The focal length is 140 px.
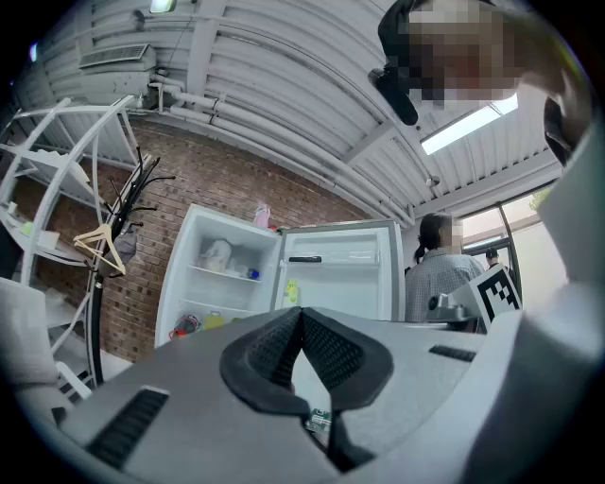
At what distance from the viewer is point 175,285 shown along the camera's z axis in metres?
0.480

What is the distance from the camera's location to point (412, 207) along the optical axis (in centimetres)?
249.1

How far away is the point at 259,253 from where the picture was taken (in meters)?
0.966

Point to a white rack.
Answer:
[57, 181]

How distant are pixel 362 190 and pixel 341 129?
84.8 cm

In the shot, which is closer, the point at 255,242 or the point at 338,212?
the point at 255,242

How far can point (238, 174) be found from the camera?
130.2 centimetres

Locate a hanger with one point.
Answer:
[99, 249]

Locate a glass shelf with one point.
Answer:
[224, 274]

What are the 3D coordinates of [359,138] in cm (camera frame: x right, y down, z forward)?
(70.8, -127.0, 149.5)

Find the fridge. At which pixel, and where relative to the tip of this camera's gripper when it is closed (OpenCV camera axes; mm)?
[190,285], offset (-718, 232, 635)

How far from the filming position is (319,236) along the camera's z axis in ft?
1.908

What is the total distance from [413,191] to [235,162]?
9.330ft

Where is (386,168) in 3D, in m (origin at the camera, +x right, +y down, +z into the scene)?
(1.239, -1.064, 1.824)

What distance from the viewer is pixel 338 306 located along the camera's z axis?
1.478 feet

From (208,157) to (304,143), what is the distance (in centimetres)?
98.2

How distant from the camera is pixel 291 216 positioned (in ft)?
4.943

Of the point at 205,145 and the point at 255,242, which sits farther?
the point at 205,145

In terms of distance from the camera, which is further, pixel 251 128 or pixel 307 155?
pixel 307 155

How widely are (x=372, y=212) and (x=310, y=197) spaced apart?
1208 millimetres

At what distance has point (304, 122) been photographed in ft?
4.491
